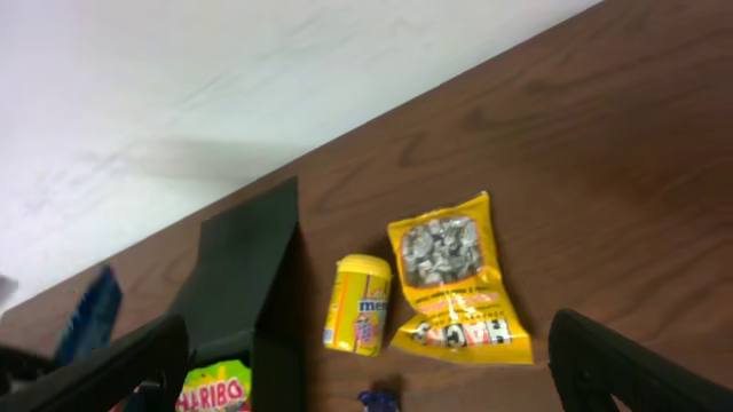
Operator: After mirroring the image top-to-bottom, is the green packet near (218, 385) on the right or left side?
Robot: left
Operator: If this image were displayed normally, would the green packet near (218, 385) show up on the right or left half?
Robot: left
